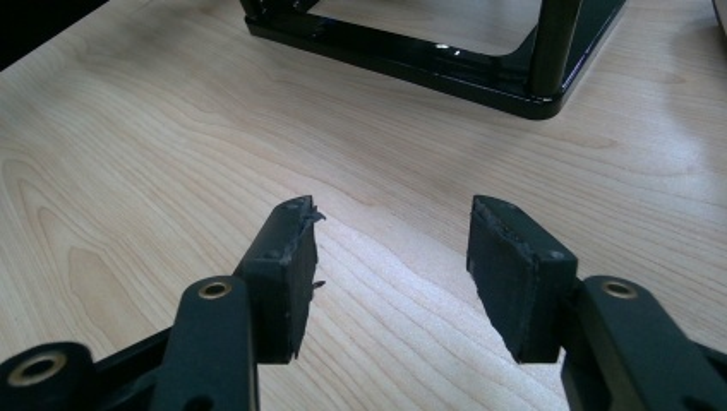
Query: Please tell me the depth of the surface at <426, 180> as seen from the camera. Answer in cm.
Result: Approximately 20.3 cm.
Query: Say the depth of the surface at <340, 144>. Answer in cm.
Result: Around 23.2 cm.
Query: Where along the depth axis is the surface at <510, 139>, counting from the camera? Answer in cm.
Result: 20.5 cm, roughly.
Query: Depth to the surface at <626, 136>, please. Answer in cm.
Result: About 19.0 cm.
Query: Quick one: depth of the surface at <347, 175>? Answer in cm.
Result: About 21.7 cm.
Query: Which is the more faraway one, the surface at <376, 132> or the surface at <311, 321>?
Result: The surface at <376, 132>, I'd say.
